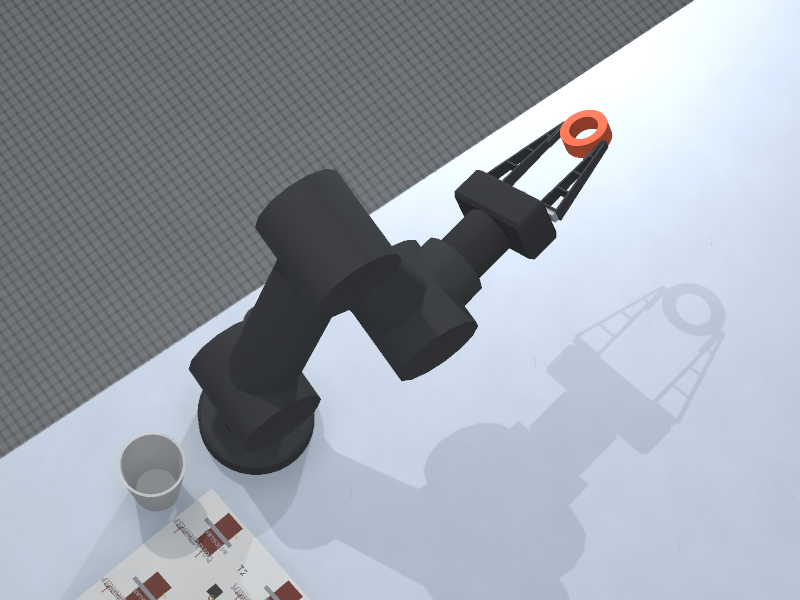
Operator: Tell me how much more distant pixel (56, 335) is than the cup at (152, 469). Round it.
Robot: 0.7 m.
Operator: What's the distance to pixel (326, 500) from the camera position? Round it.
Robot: 2.5 m.
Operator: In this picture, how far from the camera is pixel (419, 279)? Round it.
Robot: 2.3 m.
